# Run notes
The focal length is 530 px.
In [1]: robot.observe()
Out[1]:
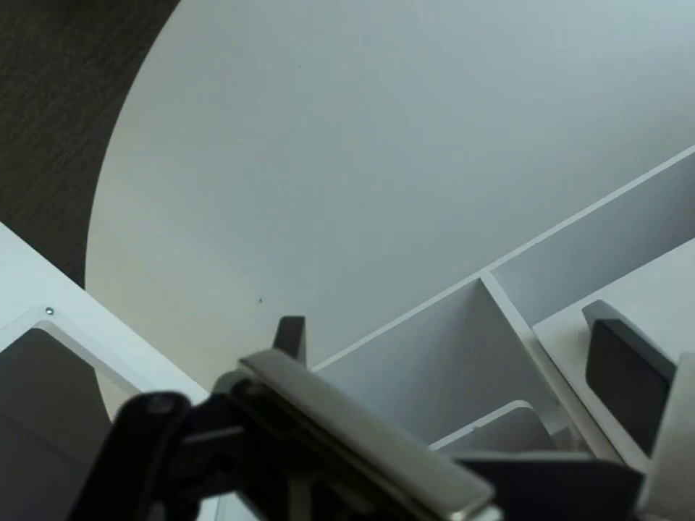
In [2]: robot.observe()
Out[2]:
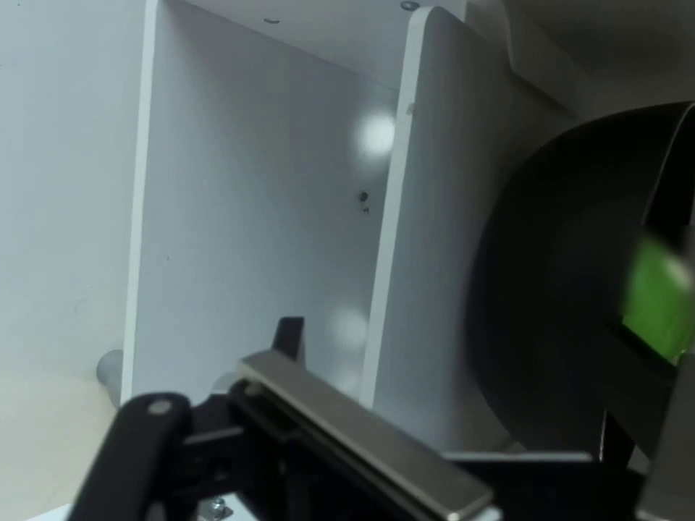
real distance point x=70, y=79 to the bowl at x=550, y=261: 26 cm
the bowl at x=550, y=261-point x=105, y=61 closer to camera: The bowl at x=550, y=261
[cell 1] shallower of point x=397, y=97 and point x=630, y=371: Point x=630, y=371
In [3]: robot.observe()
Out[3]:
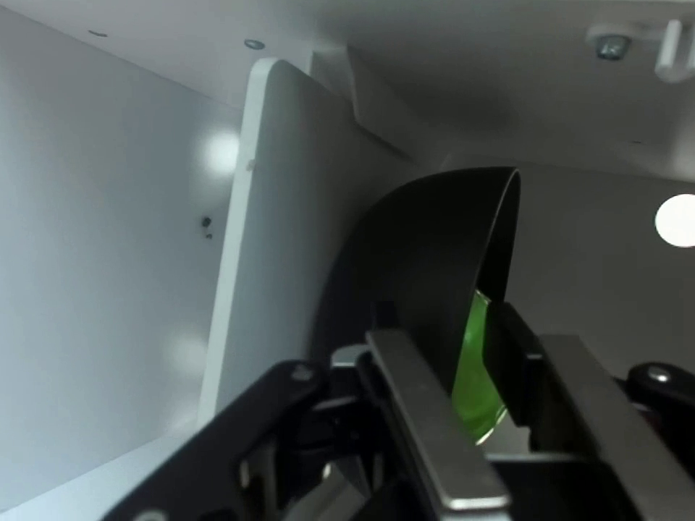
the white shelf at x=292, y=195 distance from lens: 18 cm
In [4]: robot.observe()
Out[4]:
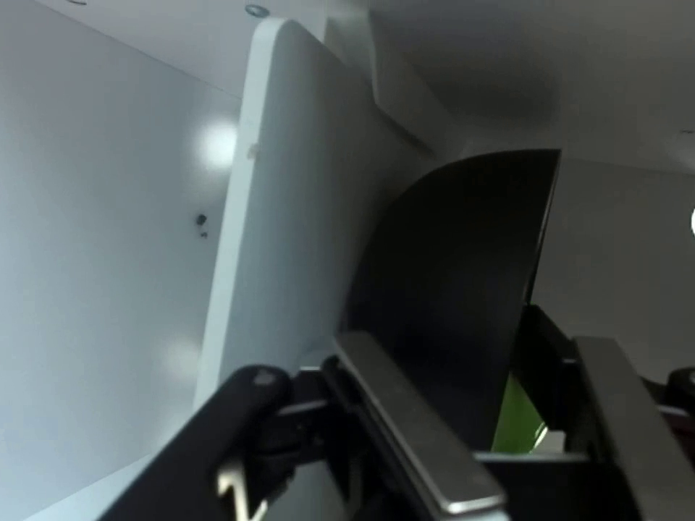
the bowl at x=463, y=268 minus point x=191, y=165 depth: -16 cm
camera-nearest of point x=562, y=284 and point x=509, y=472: Point x=509, y=472
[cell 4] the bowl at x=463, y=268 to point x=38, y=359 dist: 21 cm
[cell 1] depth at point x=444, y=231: 48 cm
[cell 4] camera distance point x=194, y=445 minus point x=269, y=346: -6 cm
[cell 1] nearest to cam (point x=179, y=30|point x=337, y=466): Point x=337, y=466
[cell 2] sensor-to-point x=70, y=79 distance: 29 cm
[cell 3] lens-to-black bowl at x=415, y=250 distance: 20 cm
